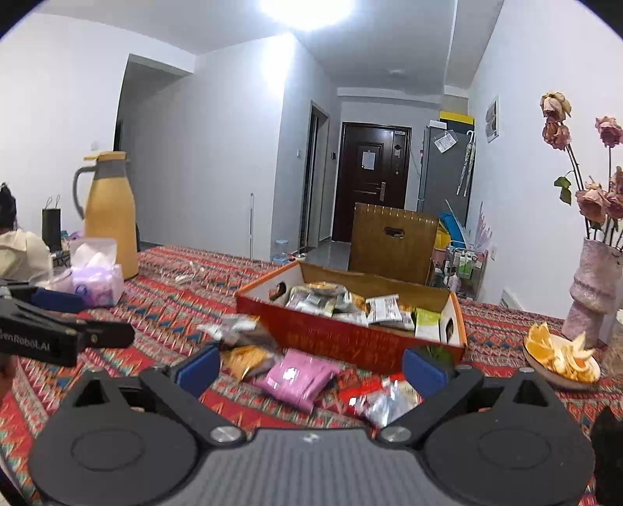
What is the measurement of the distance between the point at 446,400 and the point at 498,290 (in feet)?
5.64

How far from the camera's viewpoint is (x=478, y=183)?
2238mm

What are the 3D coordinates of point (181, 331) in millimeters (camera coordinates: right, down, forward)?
(-205, 79, 416)

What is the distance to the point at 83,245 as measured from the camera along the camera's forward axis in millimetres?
458

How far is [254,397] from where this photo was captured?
0.30 m

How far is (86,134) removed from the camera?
1757 millimetres

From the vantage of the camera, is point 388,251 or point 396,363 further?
point 388,251

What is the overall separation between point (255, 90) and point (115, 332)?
318.0 centimetres

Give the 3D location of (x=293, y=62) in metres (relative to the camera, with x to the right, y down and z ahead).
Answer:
(-0.210, -2.366, 2.465)

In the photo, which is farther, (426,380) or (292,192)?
(292,192)

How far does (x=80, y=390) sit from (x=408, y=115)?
16.335ft

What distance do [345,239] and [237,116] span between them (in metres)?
2.82

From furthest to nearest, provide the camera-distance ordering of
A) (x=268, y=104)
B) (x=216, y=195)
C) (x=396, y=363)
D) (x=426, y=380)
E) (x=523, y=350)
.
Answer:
(x=216, y=195) > (x=268, y=104) > (x=523, y=350) > (x=396, y=363) > (x=426, y=380)

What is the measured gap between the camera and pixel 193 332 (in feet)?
1.38

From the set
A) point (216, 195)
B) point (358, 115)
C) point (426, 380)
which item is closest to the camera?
point (426, 380)

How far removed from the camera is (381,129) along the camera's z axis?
4168mm

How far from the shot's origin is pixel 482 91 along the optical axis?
1.96m

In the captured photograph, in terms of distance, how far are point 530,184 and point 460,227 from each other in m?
1.17

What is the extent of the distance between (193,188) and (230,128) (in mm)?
842

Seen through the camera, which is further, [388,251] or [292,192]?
[292,192]

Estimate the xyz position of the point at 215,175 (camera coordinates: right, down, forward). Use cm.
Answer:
(-108.0, -118.2, 295.5)

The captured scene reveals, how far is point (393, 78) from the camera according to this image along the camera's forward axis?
10.639ft

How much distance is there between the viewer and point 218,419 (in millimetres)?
61
